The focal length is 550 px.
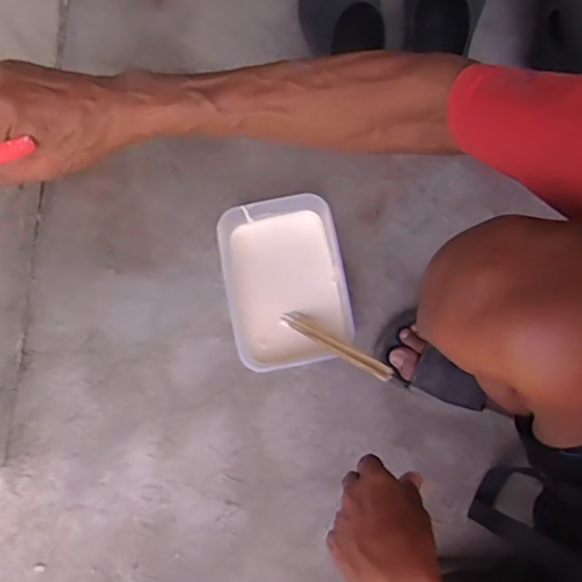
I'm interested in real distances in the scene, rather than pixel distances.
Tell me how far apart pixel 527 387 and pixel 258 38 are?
2.124ft

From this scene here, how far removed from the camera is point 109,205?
735 mm

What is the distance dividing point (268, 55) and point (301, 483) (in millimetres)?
577

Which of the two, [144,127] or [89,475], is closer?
[144,127]

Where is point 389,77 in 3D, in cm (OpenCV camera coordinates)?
(6.7, -14.6, 37.5)

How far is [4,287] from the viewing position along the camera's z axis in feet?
2.139

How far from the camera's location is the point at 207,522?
676 millimetres

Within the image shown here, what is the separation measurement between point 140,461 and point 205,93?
48.9 cm

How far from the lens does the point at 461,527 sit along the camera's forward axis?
0.672m

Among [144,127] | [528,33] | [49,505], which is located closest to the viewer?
[144,127]

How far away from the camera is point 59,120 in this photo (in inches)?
13.67

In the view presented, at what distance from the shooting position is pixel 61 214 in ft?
2.406

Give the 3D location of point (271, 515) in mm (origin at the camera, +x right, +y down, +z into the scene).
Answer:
(-25, 279, 681)

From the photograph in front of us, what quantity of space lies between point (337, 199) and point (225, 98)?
1.216 ft

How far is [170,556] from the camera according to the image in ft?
2.201

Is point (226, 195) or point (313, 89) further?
point (226, 195)

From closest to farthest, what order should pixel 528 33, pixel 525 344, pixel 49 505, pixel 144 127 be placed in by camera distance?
pixel 525 344 → pixel 144 127 → pixel 49 505 → pixel 528 33

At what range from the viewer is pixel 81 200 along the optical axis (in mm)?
738

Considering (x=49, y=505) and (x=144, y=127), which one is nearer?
(x=144, y=127)

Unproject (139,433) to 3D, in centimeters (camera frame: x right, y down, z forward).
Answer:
(-19.2, 18.1, 69.4)

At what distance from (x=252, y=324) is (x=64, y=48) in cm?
46.5

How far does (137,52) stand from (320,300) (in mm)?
429

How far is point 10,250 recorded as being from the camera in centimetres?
66.1
